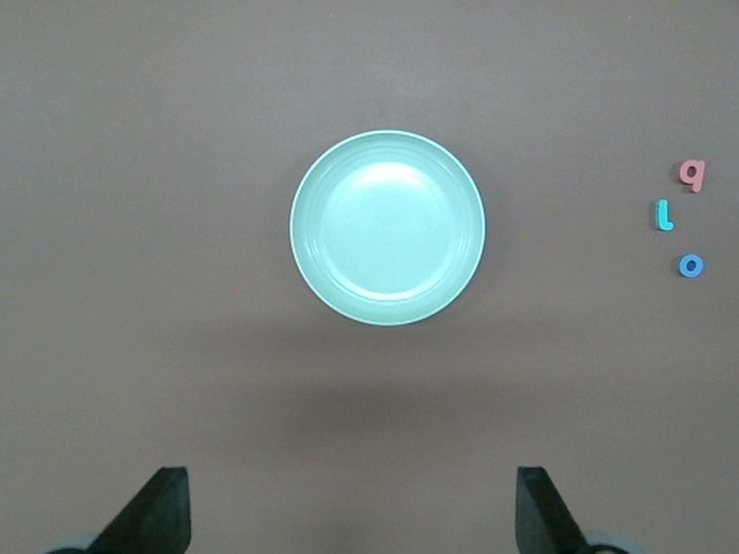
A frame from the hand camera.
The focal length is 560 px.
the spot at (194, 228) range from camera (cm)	59.1
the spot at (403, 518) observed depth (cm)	63.2
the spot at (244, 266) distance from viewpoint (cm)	59.5
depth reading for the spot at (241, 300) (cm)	60.1
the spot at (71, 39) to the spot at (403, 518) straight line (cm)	62.2
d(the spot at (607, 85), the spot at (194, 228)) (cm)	45.3
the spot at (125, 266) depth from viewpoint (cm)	59.9
